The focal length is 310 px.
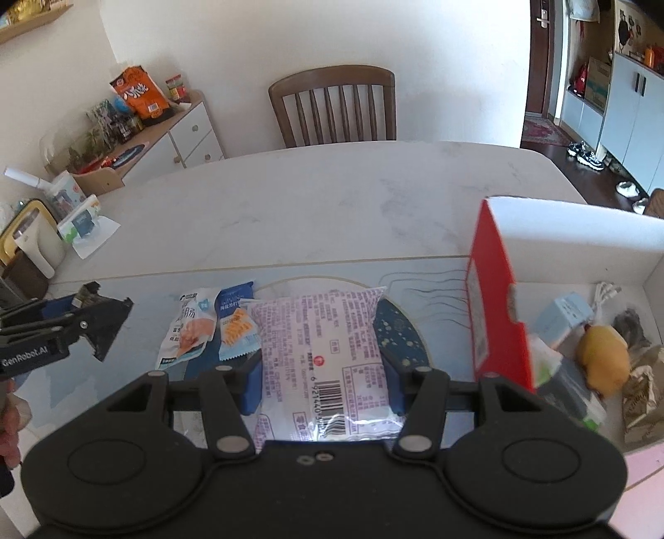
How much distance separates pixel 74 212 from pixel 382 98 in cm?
100.7

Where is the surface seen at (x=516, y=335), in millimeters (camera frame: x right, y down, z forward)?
(114, 31, 157)

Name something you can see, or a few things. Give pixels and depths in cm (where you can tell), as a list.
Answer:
- purple-print clear bag (324, 357)
- blue packet (237, 328): 30.4 cm
- white packet (189, 332): 31.1 cm
- red box (493, 315): 20.5 cm
- mat (398, 336): 28.6 cm

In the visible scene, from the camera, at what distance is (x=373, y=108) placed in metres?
0.989

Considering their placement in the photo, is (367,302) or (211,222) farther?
(211,222)

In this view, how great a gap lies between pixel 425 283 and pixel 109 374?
39.3 centimetres

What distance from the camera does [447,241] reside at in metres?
0.350

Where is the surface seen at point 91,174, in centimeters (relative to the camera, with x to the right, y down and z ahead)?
(-63.3, -29.6, 62.1)

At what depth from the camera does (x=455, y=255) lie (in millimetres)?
334

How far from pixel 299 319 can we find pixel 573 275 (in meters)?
0.317

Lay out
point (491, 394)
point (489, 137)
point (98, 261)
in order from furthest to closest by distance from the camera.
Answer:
point (489, 137) > point (98, 261) > point (491, 394)

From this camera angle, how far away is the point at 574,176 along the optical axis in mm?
1545

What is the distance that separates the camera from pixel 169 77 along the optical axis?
0.931 m

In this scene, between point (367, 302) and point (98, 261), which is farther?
point (98, 261)

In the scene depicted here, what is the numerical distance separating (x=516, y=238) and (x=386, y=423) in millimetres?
228

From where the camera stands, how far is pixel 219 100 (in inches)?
40.77

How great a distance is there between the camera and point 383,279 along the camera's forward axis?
13.02 inches

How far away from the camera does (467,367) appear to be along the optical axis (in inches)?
9.91
